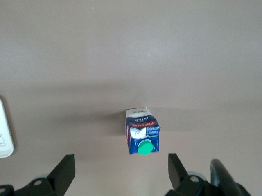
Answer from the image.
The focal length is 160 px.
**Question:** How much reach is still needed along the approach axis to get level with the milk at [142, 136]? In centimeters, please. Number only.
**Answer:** 16.4

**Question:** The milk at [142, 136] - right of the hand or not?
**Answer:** yes

